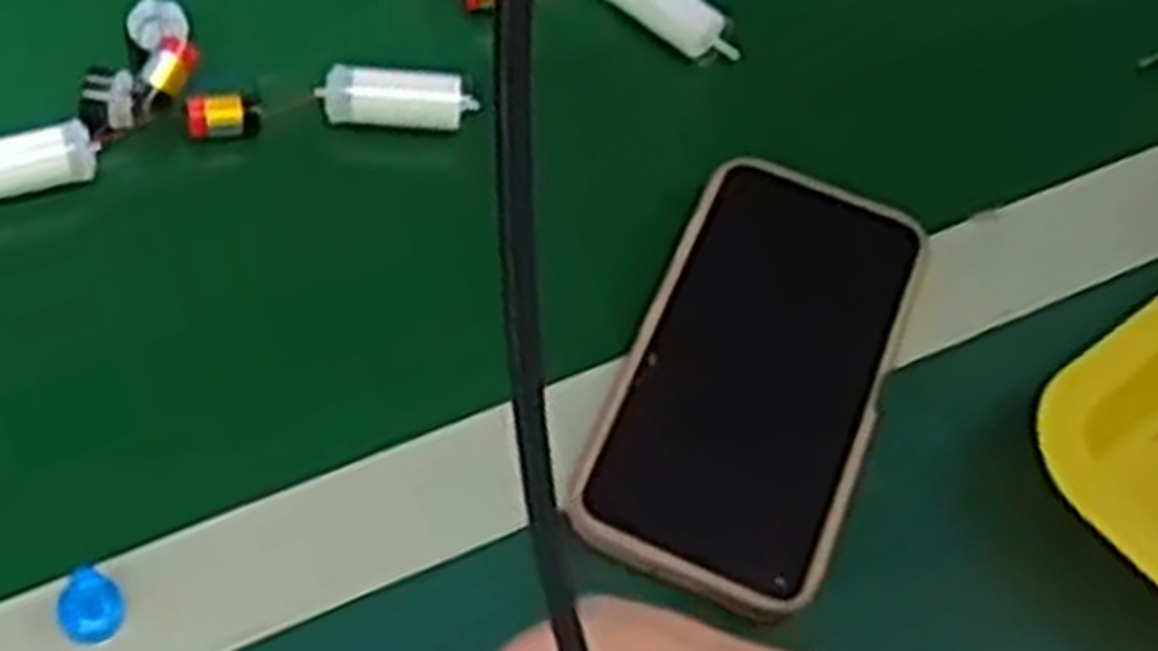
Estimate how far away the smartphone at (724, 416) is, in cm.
49.0
